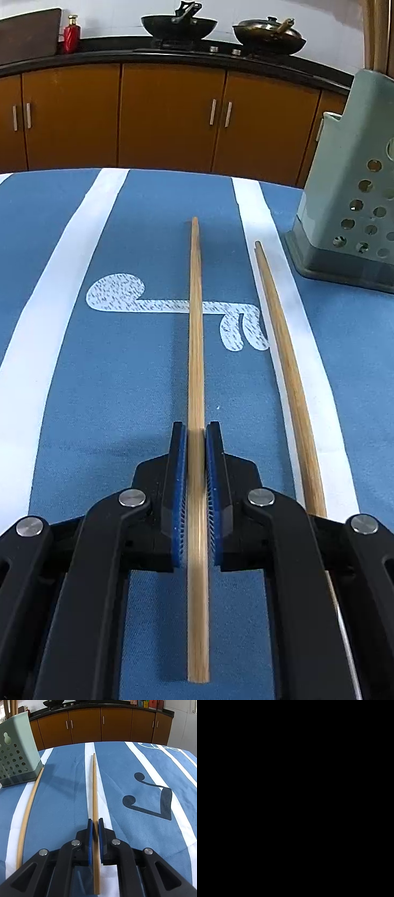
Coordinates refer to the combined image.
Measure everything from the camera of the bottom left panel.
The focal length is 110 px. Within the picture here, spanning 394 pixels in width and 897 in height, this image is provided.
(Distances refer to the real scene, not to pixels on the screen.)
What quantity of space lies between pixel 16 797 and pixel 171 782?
0.320 metres

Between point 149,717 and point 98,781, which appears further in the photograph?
point 149,717

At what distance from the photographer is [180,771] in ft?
0.699

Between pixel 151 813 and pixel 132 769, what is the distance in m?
0.104

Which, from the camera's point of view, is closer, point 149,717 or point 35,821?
point 35,821

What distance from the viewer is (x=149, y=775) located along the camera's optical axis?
0.194 metres

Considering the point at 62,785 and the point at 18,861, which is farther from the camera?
the point at 62,785

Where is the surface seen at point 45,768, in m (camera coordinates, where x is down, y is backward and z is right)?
(-0.071, -0.217, -0.123)

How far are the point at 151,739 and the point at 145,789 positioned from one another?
5.226ft

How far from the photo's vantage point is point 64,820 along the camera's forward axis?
134 millimetres

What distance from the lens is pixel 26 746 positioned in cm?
14.0

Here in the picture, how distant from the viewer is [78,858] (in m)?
0.062

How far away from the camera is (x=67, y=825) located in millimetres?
129

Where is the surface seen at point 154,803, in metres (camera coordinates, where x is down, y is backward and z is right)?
(0.008, -0.149, 0.088)

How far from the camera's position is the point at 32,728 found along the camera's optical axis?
2.847 feet

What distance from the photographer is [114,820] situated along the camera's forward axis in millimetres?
134

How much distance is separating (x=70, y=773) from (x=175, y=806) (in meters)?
0.205
